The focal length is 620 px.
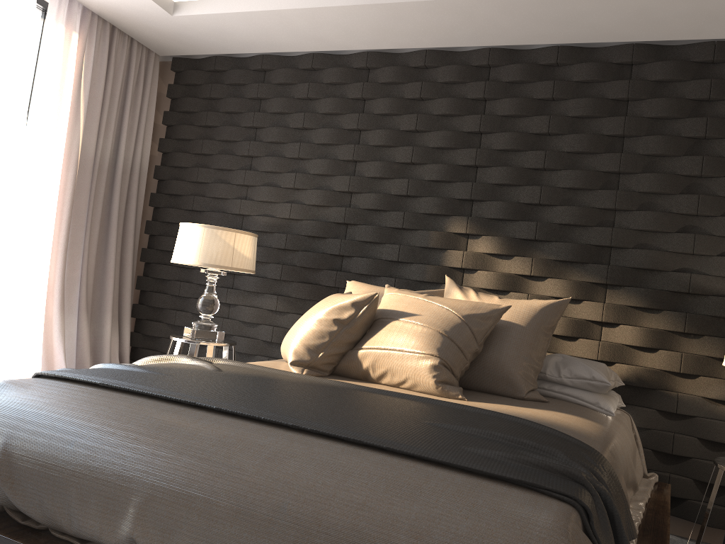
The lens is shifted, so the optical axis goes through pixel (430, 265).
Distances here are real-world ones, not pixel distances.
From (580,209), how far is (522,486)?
212cm

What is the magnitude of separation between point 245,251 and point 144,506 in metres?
2.17

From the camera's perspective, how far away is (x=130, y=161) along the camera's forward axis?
4.34 metres

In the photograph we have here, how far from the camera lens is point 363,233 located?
379cm

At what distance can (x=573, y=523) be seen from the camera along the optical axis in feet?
4.33

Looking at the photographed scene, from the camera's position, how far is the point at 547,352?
11.0 ft

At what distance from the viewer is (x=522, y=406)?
243 centimetres

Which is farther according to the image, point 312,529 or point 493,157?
point 493,157

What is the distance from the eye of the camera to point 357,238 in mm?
3827

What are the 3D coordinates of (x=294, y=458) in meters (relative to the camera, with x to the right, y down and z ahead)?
(-0.33, 0.46, 1.48)

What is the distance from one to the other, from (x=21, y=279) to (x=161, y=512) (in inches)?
113

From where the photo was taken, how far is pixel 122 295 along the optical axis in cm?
432

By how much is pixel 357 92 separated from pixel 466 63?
0.72 meters

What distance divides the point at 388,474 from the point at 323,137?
2.91 meters

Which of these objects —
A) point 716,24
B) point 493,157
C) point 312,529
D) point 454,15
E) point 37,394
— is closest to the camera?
point 312,529

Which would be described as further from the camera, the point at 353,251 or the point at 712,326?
the point at 353,251

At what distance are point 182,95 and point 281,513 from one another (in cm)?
386

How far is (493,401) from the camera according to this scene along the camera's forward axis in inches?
96.6

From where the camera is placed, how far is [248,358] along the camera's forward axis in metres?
4.04

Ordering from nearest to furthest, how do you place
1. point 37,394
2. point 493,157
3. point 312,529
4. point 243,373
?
point 312,529
point 37,394
point 243,373
point 493,157

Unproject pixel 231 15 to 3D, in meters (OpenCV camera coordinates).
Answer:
(-1.18, -1.48, 3.68)

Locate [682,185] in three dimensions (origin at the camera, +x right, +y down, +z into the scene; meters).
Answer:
(1.28, -0.41, 3.18)
